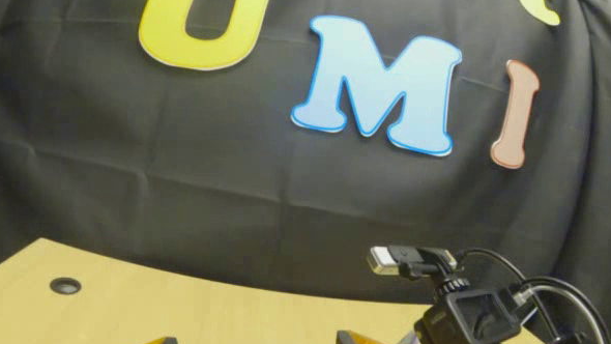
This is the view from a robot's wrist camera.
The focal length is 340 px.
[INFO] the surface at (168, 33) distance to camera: 72.0 cm
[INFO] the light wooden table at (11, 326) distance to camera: 29.4 cm
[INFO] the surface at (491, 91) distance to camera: 84.6 cm
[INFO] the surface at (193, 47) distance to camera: 73.8 cm
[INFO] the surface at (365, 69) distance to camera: 80.0 cm
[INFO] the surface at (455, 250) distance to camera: 84.4 cm
